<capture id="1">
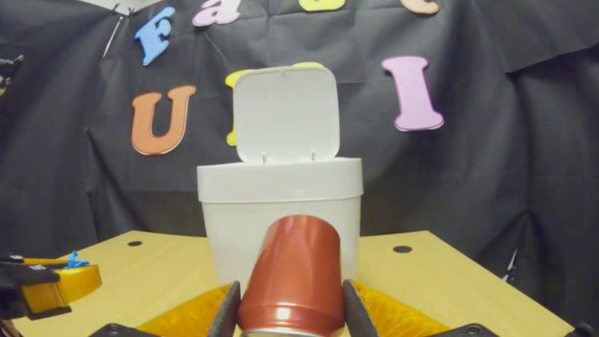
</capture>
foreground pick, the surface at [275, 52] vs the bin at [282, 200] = bin at [282, 200]
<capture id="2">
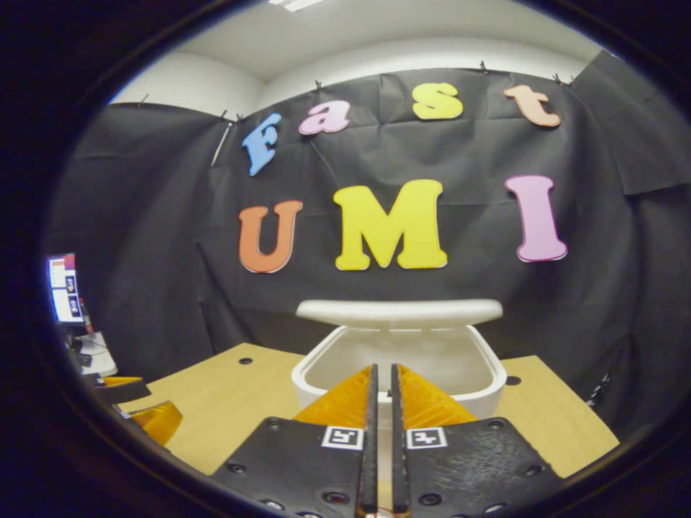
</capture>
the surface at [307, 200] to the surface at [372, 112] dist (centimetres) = 46.8
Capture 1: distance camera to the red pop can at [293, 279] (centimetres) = 11.9
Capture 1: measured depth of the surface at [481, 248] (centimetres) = 67.3
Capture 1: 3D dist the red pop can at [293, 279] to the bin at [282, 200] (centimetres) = 14.3
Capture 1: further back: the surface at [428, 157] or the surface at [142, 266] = surface at [428, 157]
